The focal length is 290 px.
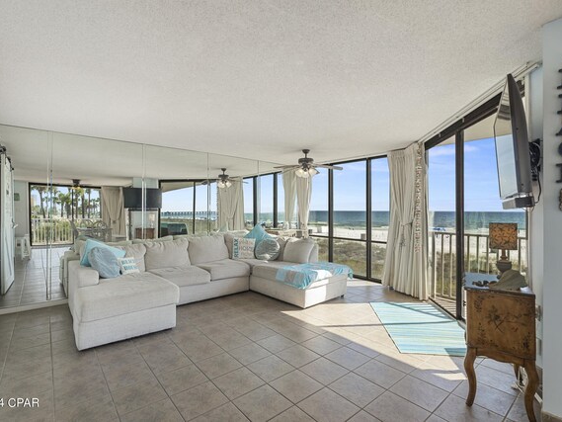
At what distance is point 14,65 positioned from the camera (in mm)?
2256

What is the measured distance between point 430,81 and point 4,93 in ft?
12.8

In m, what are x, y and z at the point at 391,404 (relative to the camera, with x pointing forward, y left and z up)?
(2.02, -0.77, -1.34)

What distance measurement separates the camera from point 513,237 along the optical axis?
2.25 metres

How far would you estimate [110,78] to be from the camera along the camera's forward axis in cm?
247

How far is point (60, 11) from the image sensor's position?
1661 millimetres

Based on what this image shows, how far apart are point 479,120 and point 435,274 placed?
2.45 metres

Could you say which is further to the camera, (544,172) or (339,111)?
(339,111)

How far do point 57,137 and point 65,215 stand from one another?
1.18 metres

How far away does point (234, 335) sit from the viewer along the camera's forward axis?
3153 millimetres

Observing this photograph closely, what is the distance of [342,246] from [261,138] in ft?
11.4

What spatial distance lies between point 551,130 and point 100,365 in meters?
3.79

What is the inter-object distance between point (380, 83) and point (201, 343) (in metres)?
2.99

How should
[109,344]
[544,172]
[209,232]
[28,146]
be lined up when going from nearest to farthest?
[544,172] < [109,344] < [28,146] < [209,232]

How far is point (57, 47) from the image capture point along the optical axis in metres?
2.02

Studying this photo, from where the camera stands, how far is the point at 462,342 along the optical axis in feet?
9.74

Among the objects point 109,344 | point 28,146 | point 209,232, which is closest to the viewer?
point 109,344

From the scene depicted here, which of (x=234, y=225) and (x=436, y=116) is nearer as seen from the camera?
(x=436, y=116)

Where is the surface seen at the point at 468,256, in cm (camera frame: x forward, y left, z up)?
(406, -263, -64)

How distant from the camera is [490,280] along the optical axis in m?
2.20

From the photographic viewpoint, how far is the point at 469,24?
1748 mm

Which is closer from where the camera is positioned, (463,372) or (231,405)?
(231,405)

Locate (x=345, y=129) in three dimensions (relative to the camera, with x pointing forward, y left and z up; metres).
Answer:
(3.97, -0.87, 1.10)
